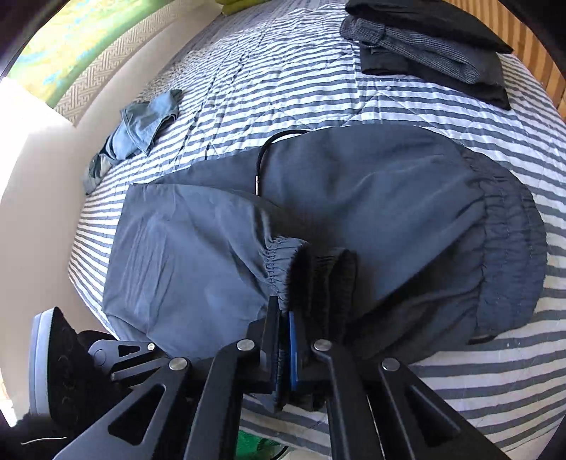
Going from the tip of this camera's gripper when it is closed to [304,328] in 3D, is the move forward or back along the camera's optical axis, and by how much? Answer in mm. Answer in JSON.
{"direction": "back", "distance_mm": 40}

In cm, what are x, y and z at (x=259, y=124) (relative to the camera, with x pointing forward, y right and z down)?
(25.4, -3.3, -15.7)

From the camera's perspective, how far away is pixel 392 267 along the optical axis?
0.131 m

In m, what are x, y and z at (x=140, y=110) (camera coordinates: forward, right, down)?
(0.408, -0.383, -0.360)

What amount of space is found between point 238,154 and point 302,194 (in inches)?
3.94

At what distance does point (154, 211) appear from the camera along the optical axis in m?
0.282

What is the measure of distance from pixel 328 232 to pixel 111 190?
1.876ft

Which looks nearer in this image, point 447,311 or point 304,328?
point 304,328

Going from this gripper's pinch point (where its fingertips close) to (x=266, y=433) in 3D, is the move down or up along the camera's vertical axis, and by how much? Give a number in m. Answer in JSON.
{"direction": "down", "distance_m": 0.138}

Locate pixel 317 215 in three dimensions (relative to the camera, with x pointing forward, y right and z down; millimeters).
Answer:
(176, 27, -25)

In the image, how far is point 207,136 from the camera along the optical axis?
0.296m

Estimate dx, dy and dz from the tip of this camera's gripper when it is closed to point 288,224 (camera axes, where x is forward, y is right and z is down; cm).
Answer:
(4.6, 0.2, -5.3)

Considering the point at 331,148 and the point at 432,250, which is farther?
the point at 331,148

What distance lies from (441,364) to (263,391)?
0.465ft

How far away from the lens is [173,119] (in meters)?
0.368

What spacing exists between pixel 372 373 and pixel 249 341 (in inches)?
1.87

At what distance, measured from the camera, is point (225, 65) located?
0.366 metres

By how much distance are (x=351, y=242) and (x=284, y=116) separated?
0.186 m

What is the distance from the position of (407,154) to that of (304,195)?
0.094m

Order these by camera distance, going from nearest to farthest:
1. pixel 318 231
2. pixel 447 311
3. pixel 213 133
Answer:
pixel 447 311 → pixel 318 231 → pixel 213 133

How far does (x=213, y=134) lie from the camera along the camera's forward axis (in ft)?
0.952

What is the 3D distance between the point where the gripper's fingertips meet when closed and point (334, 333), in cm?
4.0

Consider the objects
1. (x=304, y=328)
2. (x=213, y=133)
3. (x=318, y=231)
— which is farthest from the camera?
(x=213, y=133)

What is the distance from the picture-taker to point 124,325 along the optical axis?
0.252m

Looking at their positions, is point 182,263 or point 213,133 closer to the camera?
point 182,263

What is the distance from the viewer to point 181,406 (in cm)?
4.8

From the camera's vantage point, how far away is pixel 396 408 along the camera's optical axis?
0.044m
